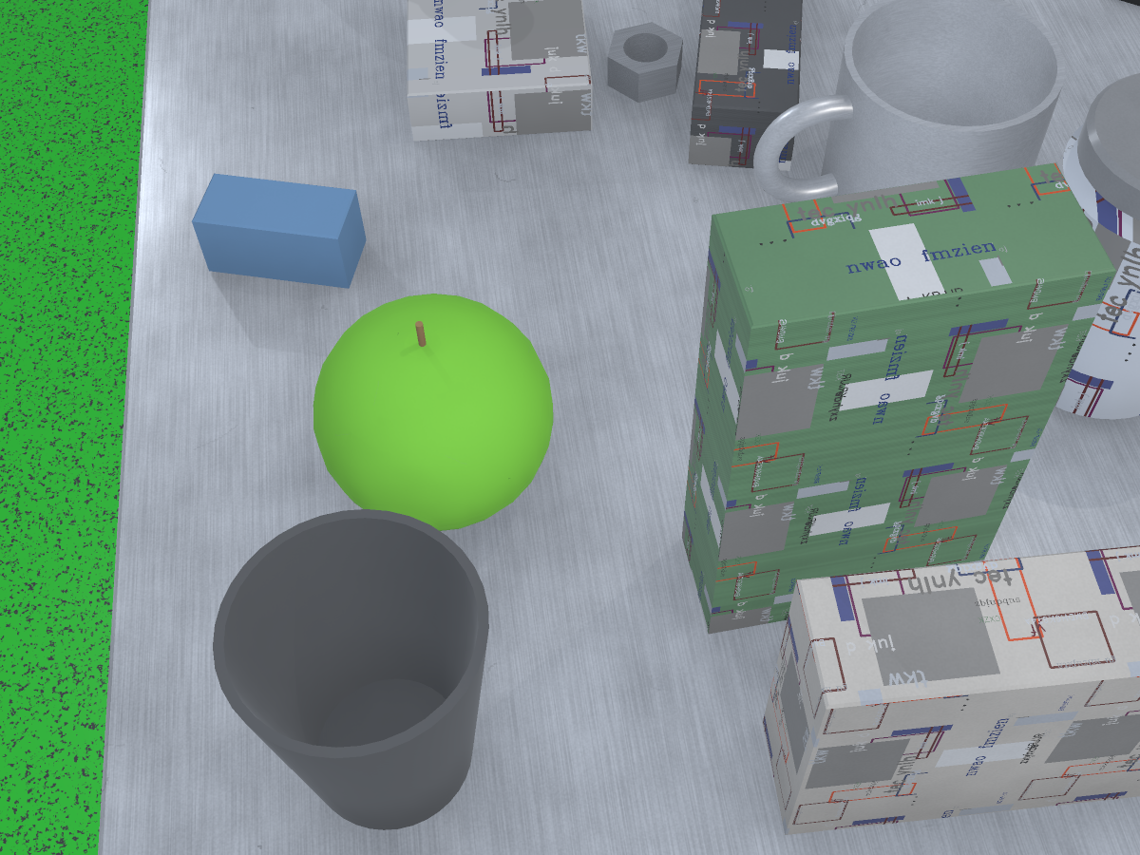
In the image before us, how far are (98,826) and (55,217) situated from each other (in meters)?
0.759

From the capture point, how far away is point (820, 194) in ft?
1.859

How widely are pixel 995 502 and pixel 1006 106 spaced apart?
8.64 inches

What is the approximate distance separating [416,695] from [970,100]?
348 millimetres

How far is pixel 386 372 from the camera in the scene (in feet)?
1.464

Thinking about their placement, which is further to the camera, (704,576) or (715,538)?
(704,576)

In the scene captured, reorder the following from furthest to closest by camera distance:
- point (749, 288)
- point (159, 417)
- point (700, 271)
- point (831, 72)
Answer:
point (831, 72) > point (700, 271) > point (159, 417) > point (749, 288)

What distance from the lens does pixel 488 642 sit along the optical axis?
473 millimetres

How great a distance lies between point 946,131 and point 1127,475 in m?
0.144

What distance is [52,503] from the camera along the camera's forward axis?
54.39 inches

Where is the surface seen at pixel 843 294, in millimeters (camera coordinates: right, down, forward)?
(68, -33, 341)

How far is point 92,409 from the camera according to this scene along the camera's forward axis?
144.9cm

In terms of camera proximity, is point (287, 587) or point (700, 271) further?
point (700, 271)

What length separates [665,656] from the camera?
1.536 ft

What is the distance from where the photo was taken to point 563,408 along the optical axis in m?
0.530

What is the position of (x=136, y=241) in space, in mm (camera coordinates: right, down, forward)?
(-186, -80, 586)

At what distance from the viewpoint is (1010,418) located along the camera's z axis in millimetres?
394
